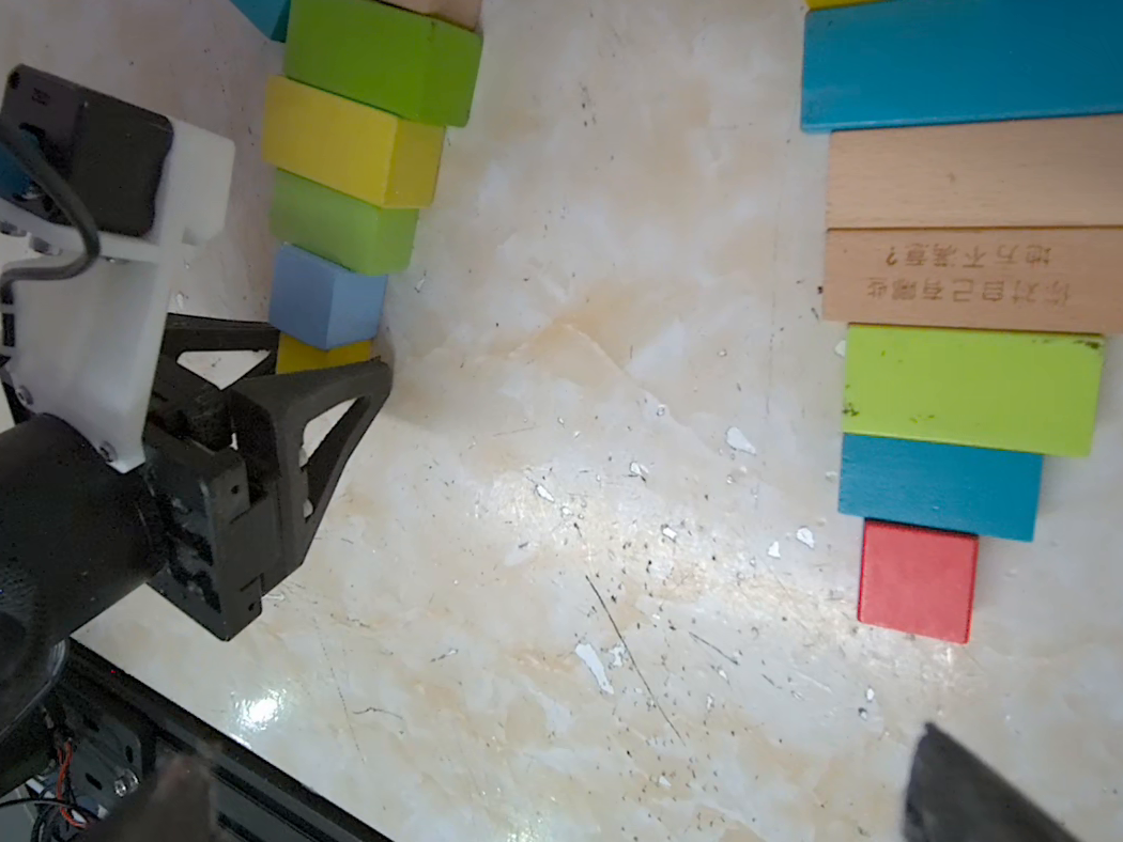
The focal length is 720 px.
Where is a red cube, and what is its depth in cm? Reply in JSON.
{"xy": [917, 580], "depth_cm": 21.0}
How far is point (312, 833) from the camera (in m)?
0.380
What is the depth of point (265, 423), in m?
0.222
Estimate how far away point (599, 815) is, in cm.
29.4
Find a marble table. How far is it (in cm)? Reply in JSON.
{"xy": [558, 452], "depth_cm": 27.1}
